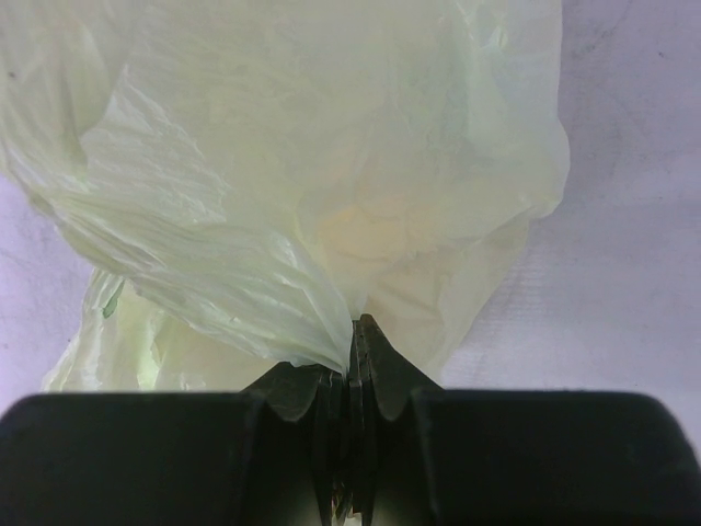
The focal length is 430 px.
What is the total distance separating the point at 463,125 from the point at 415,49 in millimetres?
48

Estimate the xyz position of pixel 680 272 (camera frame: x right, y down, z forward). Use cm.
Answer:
(16.4, 0.5, 21.0)

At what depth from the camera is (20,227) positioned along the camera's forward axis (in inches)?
16.61

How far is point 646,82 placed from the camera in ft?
0.64

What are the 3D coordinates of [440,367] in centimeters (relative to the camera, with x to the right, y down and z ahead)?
(5.9, 6.8, 27.6)

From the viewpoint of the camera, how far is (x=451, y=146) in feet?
0.76

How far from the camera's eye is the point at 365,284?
232 millimetres

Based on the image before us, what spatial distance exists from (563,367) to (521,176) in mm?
113

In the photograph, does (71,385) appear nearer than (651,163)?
No

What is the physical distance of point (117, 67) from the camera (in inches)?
10.13

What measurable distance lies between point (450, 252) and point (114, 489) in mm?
225

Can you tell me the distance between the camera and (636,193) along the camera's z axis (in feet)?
0.68

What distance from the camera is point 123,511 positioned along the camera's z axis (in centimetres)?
2.8

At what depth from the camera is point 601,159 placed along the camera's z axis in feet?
0.69

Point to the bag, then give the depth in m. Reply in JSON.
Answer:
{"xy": [329, 164], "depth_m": 0.233}

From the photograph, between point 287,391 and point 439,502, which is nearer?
point 439,502

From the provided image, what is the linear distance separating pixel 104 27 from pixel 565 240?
11.56 inches

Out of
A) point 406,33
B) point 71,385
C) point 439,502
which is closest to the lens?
point 439,502
